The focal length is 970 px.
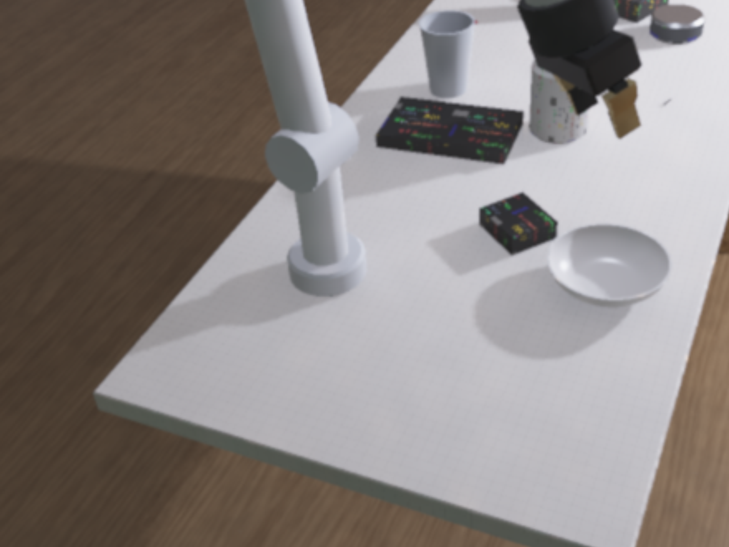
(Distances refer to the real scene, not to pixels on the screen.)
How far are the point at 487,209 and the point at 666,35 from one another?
570 millimetres

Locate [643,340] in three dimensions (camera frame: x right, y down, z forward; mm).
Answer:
(307, 74, 1073)

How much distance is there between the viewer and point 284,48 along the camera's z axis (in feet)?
3.259

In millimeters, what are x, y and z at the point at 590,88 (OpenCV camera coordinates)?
(180, -147, 779)

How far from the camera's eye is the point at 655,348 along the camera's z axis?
106.2 cm

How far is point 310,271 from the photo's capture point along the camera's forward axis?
1.154 meters

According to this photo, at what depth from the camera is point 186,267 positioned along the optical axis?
2351 millimetres

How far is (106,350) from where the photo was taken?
7.033 feet

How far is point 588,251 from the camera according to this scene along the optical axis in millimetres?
1182

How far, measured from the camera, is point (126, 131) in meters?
2.872

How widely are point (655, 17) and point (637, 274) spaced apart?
0.625 metres

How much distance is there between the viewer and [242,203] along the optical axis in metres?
2.544

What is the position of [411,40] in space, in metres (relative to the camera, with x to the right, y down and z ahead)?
(0.080, -0.398, 1.672)

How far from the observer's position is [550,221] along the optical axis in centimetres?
120.6
